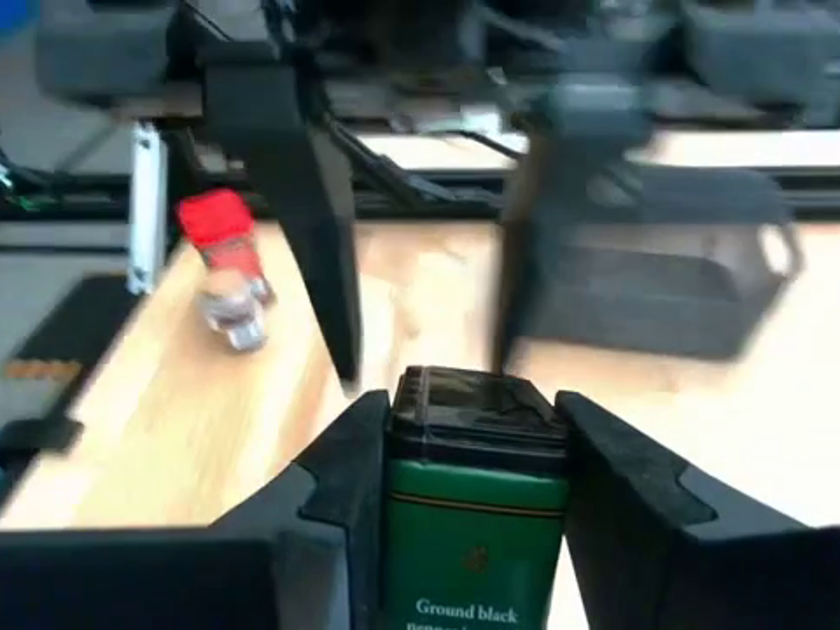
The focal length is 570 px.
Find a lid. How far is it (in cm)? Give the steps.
Pixel: (475, 419)
Endpoints: (393, 409), (565, 430)
Size in the image = √((565 - 393)² + (430 - 409)²) = 173 px
Real size ≈ 2.8 cm
Distance = focal length × real size / size in the image = 570 × 2.8 / 173 = 9.2 cm
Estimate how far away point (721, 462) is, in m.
0.34
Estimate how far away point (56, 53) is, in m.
0.12
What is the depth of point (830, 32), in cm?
12.4
